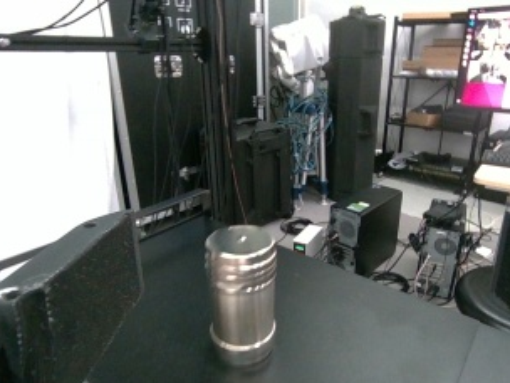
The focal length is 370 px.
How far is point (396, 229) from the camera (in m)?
1.881
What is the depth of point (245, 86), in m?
2.321
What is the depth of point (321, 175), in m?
2.477
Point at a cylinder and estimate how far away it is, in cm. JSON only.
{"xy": [240, 294], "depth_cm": 20.7}
